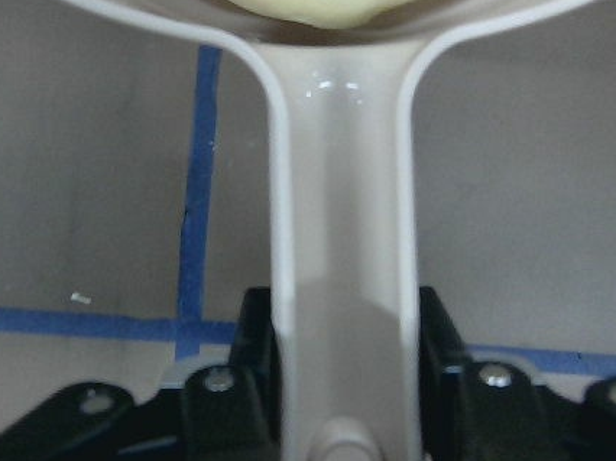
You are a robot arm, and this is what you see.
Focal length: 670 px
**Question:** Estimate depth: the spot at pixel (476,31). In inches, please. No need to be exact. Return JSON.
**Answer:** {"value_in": 6}

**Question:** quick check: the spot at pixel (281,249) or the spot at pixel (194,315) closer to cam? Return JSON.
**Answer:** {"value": "spot at pixel (281,249)"}

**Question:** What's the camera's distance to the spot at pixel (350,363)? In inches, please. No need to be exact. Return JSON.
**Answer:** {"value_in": 6}

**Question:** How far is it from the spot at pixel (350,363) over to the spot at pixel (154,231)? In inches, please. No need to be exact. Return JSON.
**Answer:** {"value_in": 6}

